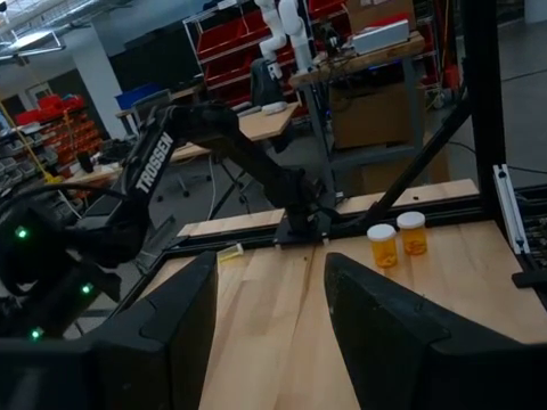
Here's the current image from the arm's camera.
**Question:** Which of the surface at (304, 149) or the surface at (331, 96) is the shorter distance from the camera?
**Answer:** surface at (331, 96)

